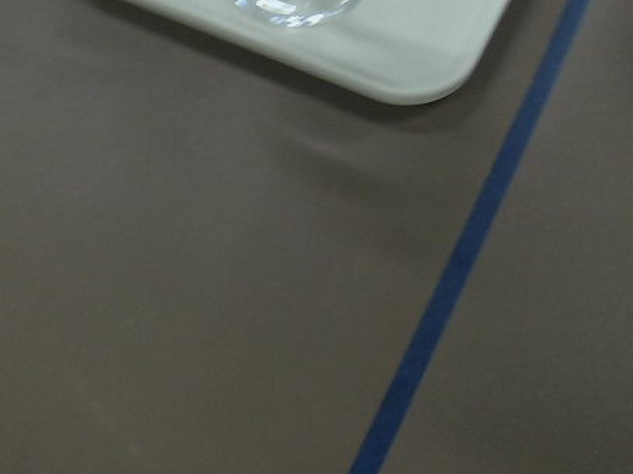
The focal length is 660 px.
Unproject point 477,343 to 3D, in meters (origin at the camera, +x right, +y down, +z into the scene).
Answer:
(0.064, 0.042, 0.263)

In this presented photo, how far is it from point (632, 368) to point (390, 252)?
0.104 m

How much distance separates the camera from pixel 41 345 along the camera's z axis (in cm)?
26.6

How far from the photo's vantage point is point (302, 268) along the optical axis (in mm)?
279

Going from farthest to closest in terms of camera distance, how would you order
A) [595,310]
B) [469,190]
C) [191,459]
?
[469,190]
[595,310]
[191,459]

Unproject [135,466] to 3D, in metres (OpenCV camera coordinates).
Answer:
(-0.070, 0.088, 0.246)

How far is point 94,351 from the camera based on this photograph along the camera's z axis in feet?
0.869

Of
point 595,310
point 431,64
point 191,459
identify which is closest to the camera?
point 191,459

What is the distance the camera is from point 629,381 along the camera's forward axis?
0.255 m

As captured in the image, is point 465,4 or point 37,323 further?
point 465,4

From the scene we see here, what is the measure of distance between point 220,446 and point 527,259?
14.6 centimetres

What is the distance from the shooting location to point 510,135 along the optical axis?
303 millimetres

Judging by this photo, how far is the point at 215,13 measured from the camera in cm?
33.6

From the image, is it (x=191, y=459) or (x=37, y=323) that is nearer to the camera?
(x=191, y=459)

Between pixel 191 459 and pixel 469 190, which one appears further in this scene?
pixel 469 190

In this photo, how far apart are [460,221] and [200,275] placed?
114 mm

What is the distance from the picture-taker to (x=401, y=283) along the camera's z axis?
274 mm

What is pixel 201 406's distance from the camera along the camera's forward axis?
255mm

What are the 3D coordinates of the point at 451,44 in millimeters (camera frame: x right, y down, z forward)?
(63, -90, 319)

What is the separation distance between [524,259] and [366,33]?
0.436ft

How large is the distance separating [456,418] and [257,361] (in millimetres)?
81

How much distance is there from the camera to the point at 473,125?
1.001 feet

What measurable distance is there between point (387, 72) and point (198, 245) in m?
0.120
